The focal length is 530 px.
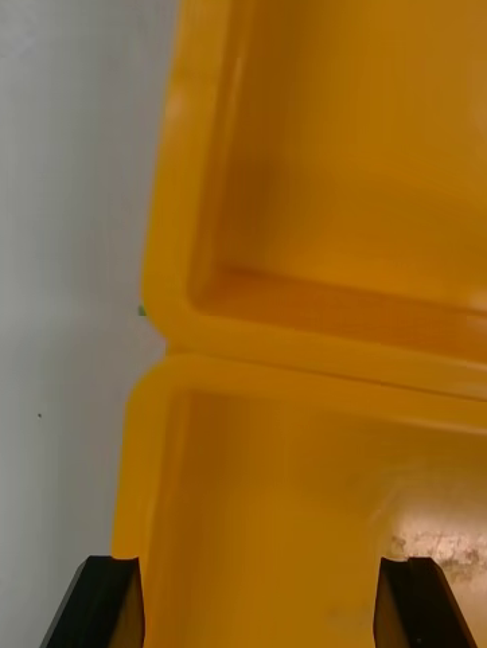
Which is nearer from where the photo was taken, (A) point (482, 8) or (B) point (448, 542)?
(A) point (482, 8)

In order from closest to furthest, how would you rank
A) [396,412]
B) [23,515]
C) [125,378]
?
1. [396,412]
2. [125,378]
3. [23,515]

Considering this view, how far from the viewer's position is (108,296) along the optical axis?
26.1 centimetres

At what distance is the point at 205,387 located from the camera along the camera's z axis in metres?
0.201

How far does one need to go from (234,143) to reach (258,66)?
0.109 feet

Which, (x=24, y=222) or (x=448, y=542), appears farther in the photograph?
(x=448, y=542)

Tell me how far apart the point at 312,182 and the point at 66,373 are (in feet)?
0.507

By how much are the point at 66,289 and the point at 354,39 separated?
17.3 cm

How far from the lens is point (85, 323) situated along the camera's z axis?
0.265 metres

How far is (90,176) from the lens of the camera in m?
0.244

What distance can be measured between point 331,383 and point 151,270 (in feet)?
0.256

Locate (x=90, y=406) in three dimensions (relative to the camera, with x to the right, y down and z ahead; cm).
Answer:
(-7.9, 4.3, 28.0)

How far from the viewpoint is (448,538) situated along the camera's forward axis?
0.299m

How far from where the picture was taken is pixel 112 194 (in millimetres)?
246

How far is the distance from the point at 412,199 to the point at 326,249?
4.5 cm

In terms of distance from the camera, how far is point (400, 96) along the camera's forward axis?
226 millimetres

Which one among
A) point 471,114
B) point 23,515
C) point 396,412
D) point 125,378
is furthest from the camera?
point 23,515

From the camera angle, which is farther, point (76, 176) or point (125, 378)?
point (125, 378)

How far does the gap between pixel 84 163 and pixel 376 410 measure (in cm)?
16.7

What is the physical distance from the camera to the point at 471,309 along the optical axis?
0.255 metres

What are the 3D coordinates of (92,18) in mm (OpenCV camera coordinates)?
(-64, -130, 223)

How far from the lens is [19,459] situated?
28.4 cm

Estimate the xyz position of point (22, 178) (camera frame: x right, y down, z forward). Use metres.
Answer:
(-0.099, -0.065, 0.238)
